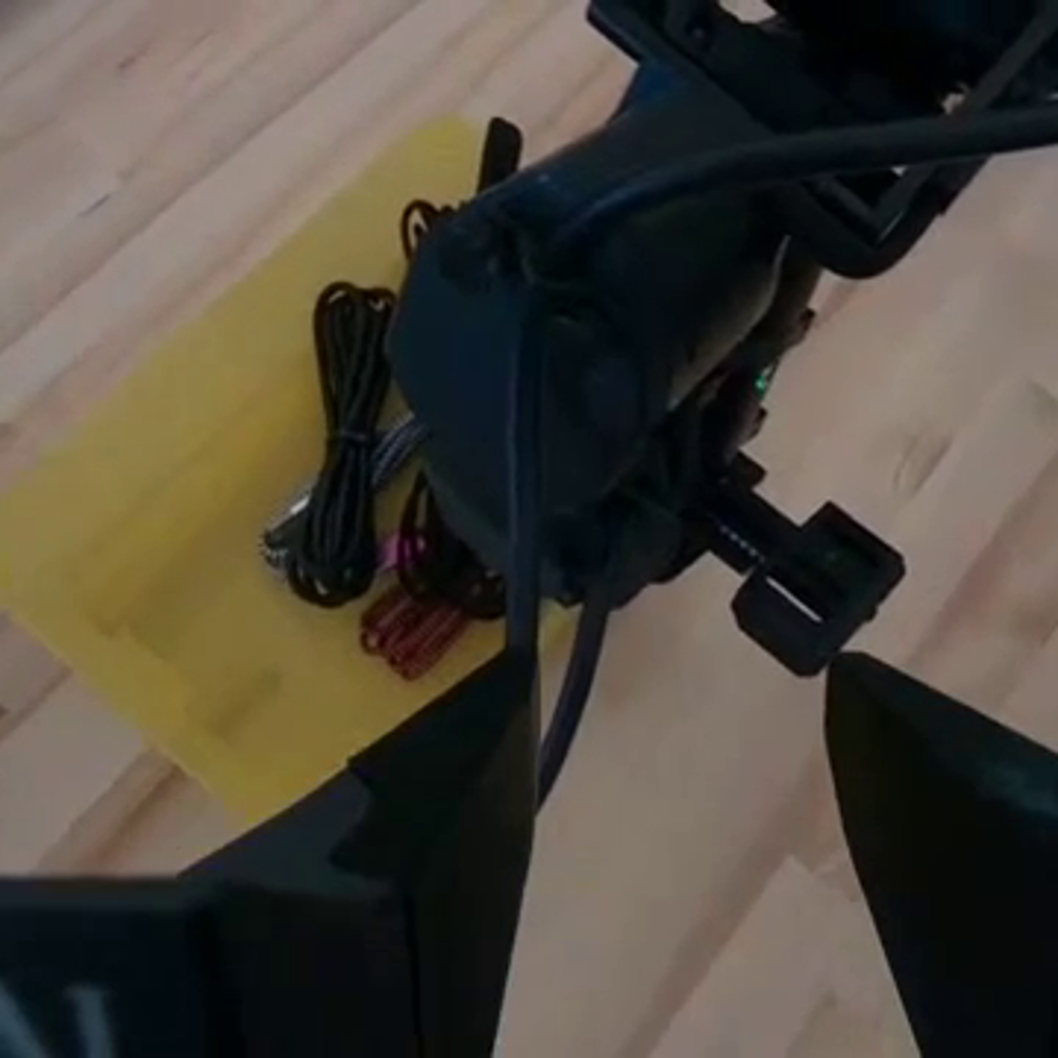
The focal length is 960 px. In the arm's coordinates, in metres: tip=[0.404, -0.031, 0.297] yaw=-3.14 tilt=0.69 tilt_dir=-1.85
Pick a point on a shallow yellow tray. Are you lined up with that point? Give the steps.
Shallow yellow tray: at (163, 559)
Spot straight below the gripper: (470, 802)
Error right in the image ≈ -0.131 m
Error up in the image ≈ 0.095 m
Image right, in the arm's axes = (cos(yaw), sin(yaw)) = (cos(-3.14), sin(-3.14)) = (-1.000, -0.002)
Image up, in the arm's axes = (-sin(yaw), cos(yaw)) = (0.002, -1.000)
Move = error right · image right + error up · image up = -0.131 · (-1.000, -0.002) + 0.095 · (0.002, -1.000) = (0.131, -0.095) m
New position = tip + move = (0.404, -0.031) + (0.131, -0.095) = (0.535, -0.126) m
Distance to move = √(0.131² + (-0.095)²) = 0.162 m
Lined up (within 0.02 m)? 0.162 ≥ 0.02, so no
